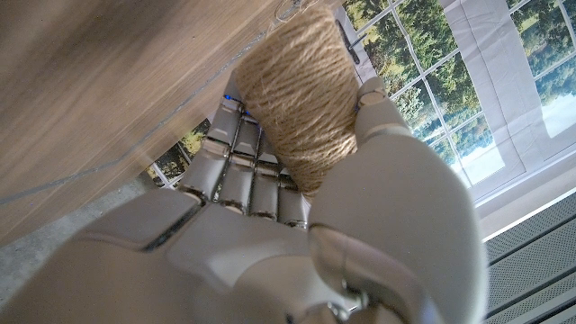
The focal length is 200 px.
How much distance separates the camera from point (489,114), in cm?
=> 63.2 cm
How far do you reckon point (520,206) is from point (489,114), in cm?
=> 34.9 cm
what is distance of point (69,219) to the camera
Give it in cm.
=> 47.1 cm
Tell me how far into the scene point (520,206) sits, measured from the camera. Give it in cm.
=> 71.2 cm
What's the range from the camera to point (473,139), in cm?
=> 65.1 cm
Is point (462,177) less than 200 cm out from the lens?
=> Yes
